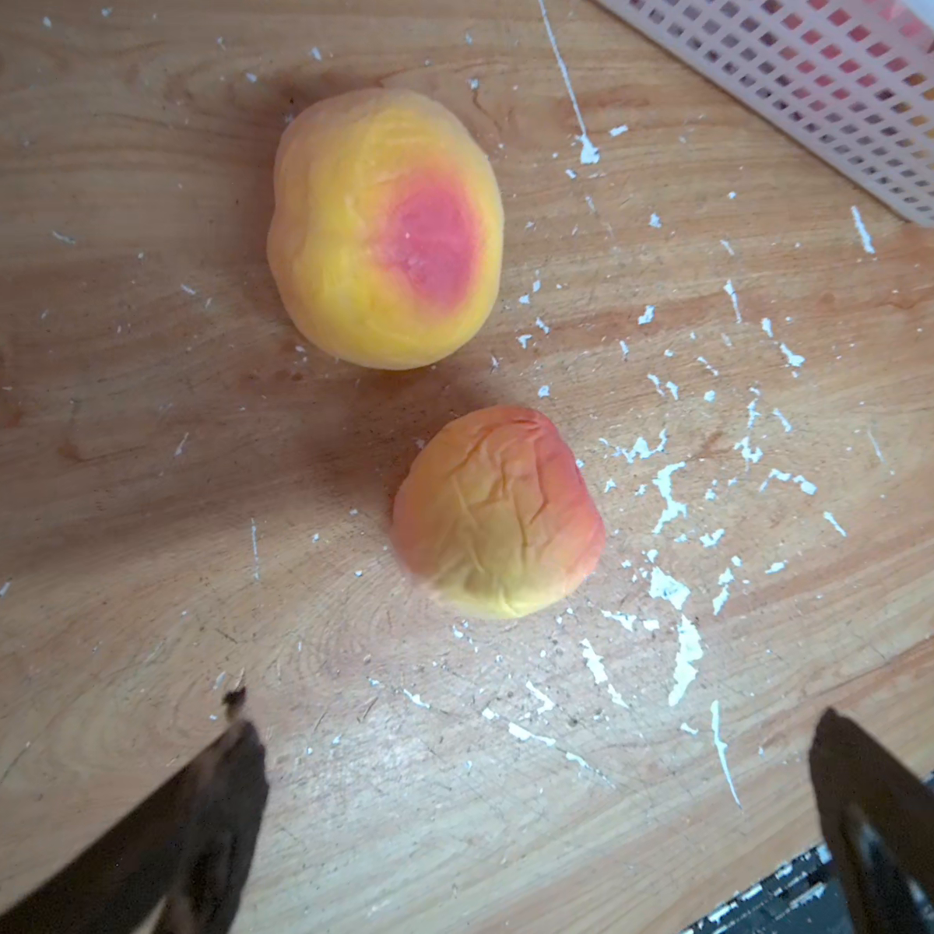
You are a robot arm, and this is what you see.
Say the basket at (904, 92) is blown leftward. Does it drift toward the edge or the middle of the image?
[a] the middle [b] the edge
[a]
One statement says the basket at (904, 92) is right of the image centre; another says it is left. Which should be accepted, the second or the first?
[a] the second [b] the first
[b]
